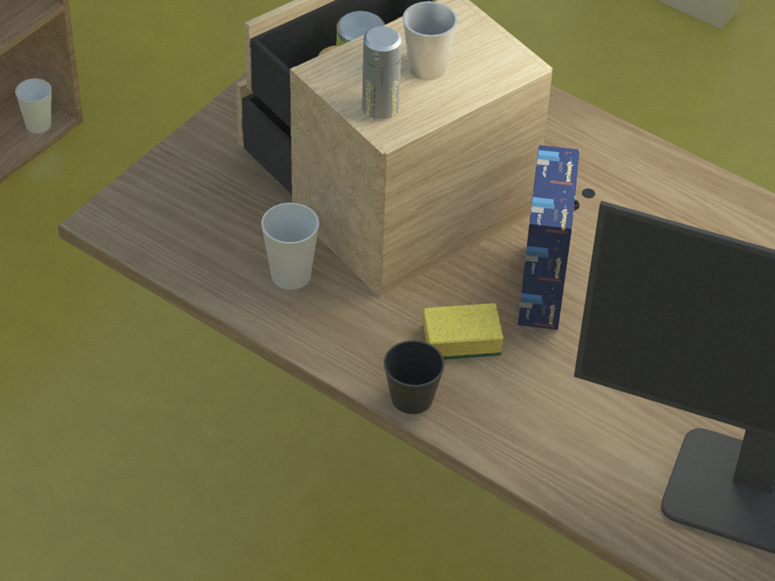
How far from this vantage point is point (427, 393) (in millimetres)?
2694

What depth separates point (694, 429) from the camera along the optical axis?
2.71 meters

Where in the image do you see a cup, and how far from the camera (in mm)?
[413,374], 2762 mm

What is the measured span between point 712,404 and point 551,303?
355 mm

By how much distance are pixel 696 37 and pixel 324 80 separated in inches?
74.39

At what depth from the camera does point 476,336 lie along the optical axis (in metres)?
2.79

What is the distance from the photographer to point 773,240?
2990 mm

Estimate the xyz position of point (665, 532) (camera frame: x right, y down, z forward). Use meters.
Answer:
(0.380, 0.330, 2.604)

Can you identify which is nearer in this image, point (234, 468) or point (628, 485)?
point (628, 485)

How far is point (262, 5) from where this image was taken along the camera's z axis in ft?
14.75

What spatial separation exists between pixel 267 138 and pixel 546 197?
50.5cm

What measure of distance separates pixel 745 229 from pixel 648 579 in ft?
2.25

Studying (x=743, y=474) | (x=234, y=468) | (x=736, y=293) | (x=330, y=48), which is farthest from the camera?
(x=234, y=468)

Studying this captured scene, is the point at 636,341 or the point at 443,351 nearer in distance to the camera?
the point at 636,341

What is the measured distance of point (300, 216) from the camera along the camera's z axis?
286.8 centimetres

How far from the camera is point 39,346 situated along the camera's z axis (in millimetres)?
3759

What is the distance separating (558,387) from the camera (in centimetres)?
277.4

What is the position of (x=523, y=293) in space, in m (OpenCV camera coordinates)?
(0.199, 0.004, 2.801)
